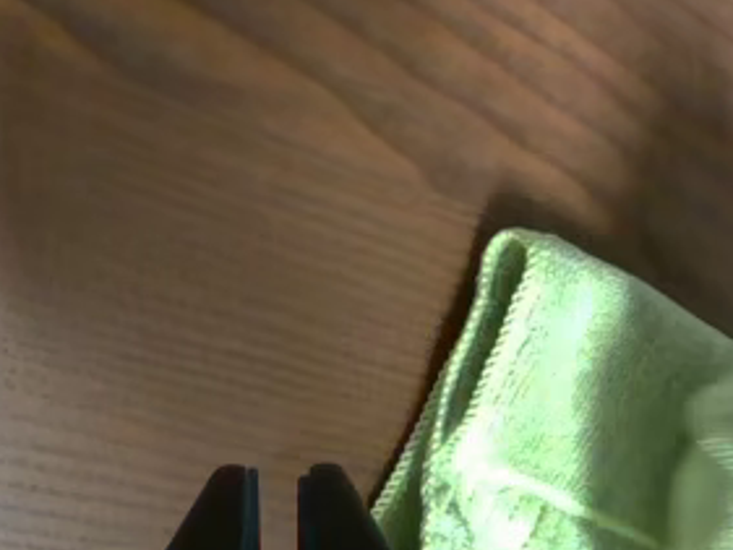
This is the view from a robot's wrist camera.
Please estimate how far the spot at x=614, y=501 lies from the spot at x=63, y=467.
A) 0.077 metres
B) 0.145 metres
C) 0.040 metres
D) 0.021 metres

B)

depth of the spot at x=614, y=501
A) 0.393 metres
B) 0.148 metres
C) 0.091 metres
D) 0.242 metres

D)

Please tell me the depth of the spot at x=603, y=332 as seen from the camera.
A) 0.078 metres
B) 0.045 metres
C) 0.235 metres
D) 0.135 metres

C)

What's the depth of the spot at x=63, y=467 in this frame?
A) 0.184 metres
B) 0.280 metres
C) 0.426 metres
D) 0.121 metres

A)

